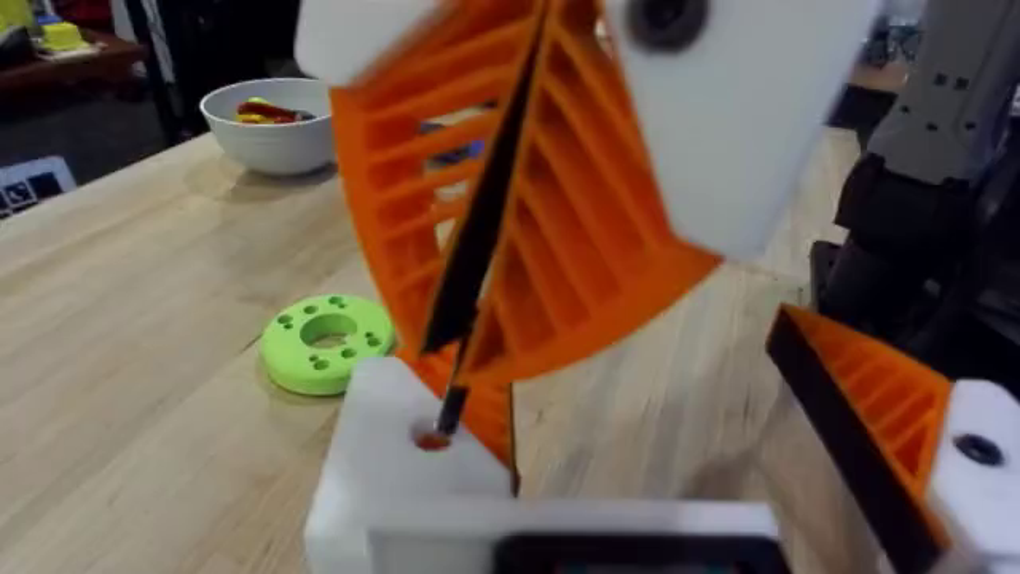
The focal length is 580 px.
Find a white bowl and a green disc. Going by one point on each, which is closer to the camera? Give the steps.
White bowl: pixel (289, 149), depth ≈ 57.9 cm
Green disc: pixel (330, 332), depth ≈ 42.0 cm
Comparison: 42.0 < 57.9
Closer: green disc
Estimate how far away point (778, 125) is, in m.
0.085
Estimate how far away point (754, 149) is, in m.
0.088
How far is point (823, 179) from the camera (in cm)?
70.6
